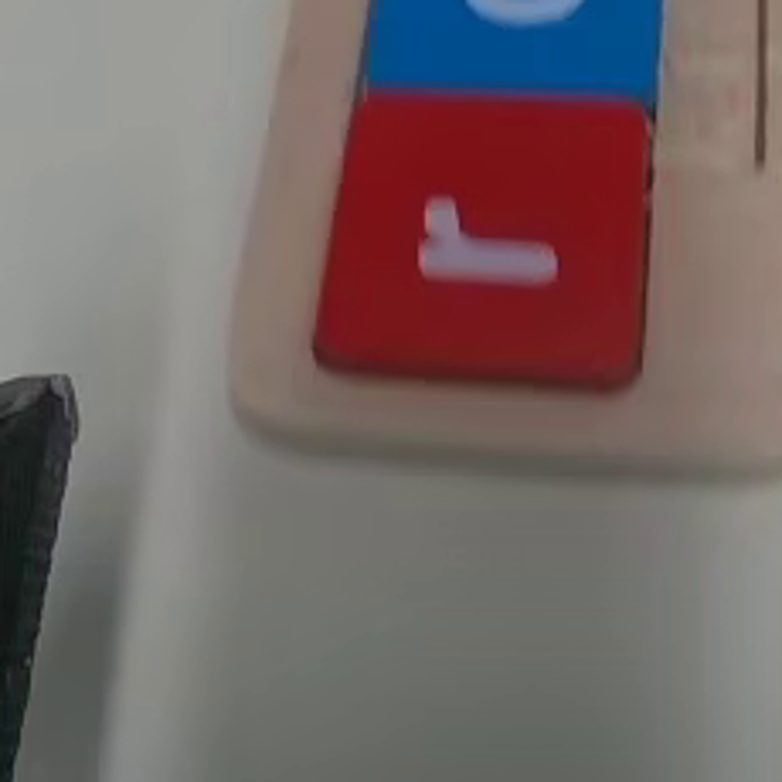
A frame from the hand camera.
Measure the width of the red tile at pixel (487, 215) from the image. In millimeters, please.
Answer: Approx. 31 millimeters.
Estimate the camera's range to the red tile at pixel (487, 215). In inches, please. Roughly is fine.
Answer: Approx. 5 inches.
